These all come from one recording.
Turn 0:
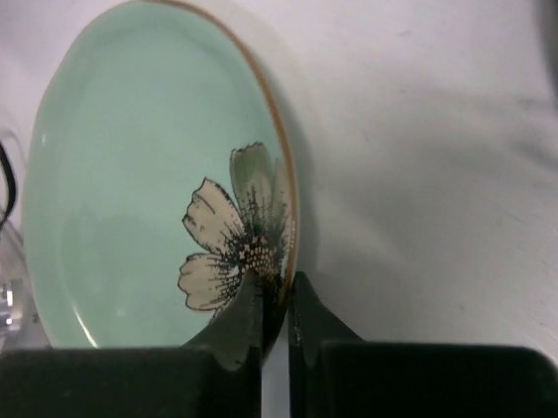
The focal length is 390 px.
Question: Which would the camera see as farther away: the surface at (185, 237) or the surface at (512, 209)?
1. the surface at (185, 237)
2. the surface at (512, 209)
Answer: 1

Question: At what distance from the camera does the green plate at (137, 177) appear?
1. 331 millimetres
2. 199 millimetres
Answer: 2

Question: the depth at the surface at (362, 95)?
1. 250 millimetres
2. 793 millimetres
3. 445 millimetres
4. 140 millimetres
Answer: 4

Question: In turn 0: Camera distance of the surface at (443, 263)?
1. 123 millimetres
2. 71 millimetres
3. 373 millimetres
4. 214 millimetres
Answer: 1

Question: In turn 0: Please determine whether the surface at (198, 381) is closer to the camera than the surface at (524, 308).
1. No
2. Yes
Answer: 2

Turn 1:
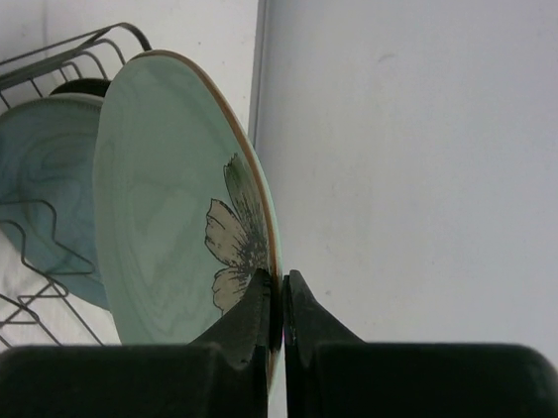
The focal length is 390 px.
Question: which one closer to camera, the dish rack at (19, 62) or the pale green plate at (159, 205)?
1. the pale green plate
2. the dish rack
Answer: 1

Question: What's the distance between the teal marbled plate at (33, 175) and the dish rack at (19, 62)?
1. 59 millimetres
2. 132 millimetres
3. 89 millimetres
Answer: 2

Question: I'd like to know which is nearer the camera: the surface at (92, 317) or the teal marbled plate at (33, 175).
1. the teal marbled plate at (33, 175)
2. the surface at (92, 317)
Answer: 1

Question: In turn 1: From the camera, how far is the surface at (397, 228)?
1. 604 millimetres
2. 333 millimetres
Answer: 1

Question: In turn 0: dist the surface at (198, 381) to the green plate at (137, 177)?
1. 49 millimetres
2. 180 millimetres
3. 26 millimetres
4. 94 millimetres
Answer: 2

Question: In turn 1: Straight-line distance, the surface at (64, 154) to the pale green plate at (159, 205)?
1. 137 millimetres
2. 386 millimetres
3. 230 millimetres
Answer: 1

